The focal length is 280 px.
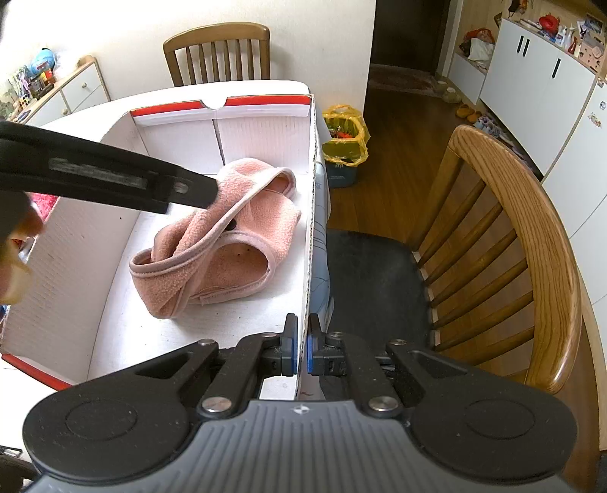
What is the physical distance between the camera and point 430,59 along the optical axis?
6.640ft

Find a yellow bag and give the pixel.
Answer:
[345, 137]

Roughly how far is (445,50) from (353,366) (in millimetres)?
2987

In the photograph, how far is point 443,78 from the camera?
6.569ft

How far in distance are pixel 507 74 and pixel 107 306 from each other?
2.329 meters

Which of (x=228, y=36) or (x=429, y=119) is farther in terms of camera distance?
(x=429, y=119)

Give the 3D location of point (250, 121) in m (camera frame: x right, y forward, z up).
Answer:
(-0.053, 0.237, 0.129)

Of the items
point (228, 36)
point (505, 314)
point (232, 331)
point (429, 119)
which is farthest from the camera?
point (429, 119)

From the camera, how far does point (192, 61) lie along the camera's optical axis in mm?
855

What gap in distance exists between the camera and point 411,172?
1.389 metres

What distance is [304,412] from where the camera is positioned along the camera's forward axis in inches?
2.15

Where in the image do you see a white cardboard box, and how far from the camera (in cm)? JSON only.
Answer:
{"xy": [68, 266], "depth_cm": 15.9}

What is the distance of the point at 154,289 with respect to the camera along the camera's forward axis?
170 millimetres

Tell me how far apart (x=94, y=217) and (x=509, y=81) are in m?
2.264

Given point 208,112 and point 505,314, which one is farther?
point 505,314

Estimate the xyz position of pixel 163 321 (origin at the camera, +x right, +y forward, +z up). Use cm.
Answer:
(-12.0, 21.0, -5.2)

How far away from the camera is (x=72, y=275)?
163mm

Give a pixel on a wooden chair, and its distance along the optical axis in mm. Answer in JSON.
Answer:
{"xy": [531, 228], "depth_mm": 276}

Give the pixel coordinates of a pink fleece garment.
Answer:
(228, 247)

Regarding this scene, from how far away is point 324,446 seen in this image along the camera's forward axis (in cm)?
4.5

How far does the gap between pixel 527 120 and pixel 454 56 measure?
116.7 centimetres
